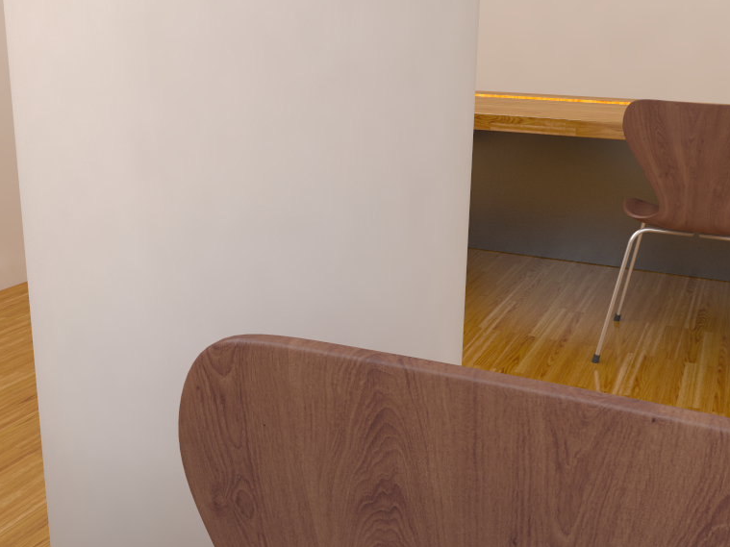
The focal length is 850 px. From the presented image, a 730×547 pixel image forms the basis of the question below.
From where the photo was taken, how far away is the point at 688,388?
2109mm

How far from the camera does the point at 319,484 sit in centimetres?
49

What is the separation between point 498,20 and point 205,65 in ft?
14.9

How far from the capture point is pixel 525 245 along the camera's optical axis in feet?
10.7

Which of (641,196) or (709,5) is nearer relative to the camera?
(641,196)

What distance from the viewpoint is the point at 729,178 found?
6.64ft

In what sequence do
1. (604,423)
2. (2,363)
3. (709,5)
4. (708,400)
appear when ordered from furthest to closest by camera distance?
(709,5), (2,363), (708,400), (604,423)

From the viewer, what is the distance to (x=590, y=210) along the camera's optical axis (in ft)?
10.2

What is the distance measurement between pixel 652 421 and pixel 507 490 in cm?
9

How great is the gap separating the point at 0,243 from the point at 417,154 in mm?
2360

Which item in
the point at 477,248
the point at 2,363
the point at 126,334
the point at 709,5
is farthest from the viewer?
the point at 709,5

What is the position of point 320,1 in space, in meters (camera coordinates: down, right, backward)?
(-0.19, -0.03, -0.60)

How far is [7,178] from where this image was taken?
270 cm

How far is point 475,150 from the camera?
3.23 metres

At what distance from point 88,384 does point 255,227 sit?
0.68ft

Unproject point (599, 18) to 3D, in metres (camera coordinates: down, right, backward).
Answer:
(-1.39, 1.28, -4.62)

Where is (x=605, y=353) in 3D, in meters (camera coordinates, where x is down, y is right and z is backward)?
(0.22, 0.65, -2.32)

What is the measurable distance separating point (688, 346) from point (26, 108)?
209cm

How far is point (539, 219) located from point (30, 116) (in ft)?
8.81

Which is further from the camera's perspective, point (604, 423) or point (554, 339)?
point (554, 339)

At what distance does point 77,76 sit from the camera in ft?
2.07

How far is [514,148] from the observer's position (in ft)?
10.4

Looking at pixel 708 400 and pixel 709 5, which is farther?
pixel 709 5
